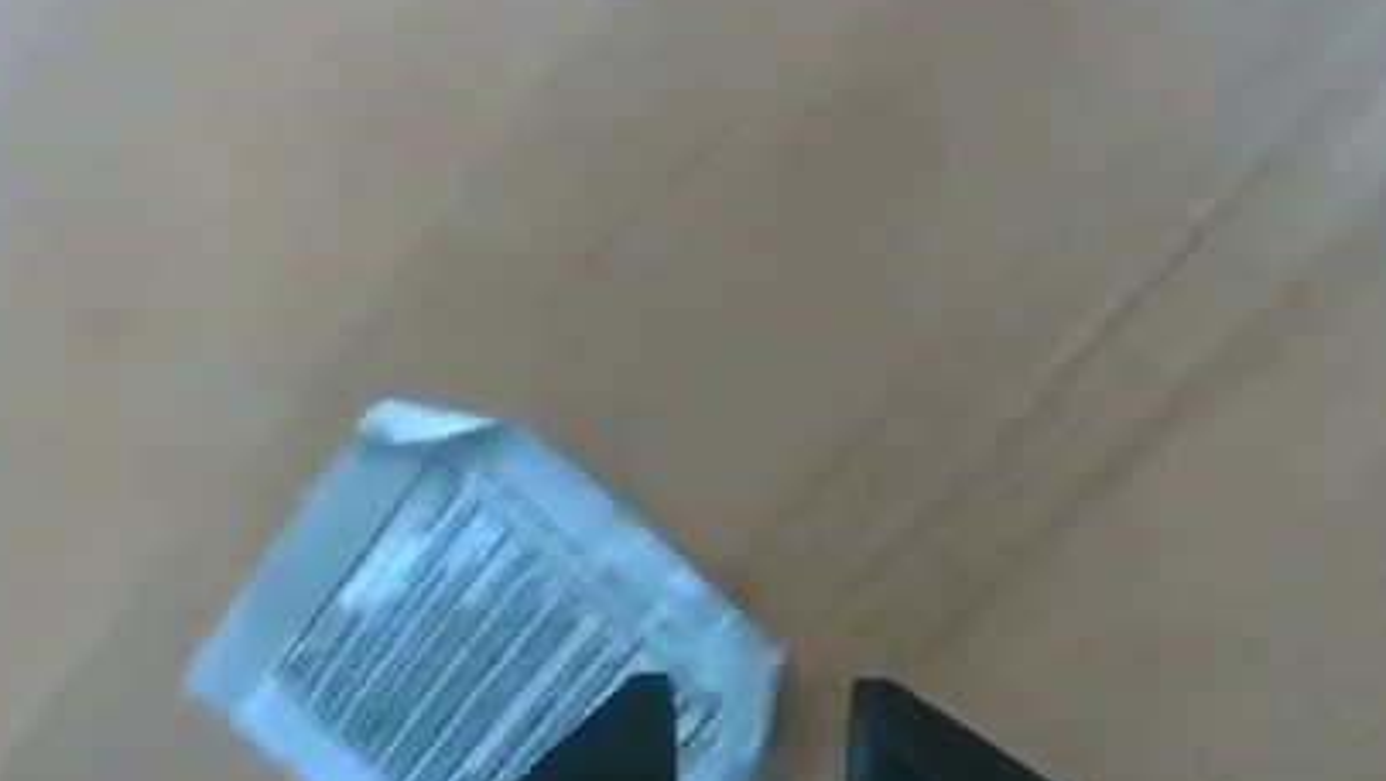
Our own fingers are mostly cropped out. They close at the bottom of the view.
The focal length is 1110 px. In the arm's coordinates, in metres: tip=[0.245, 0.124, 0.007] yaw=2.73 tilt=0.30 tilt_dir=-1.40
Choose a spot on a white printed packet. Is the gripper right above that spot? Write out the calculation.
White printed packet: pixel (467, 594)
Going straight down, the gripper lands at: (780, 735)
Offset right in the picture ≈ -0.032 m
Offset up in the picture ≈ 0.014 m
Picture right, in the arm's axes = (cos(yaw), sin(yaw)) = (cos(2.73), sin(2.73)) = (-0.916, 0.400)
Picture up, in the arm's axes = (-sin(yaw), cos(yaw)) = (-0.400, -0.916)
Move = offset right * picture right + offset up * picture up = -0.032 * (-0.916, 0.400) + 0.014 * (-0.400, -0.916) = (0.024, -0.026) m
New position = tip + move = (0.245, 0.124) + (0.024, -0.026) = (0.269, 0.098) m
Length of the move = sqrt(0.024^2 + (-0.026)^2) = 0.035 m
Lined up (within 0.02 m)? 0.035 >= 0.02, so no
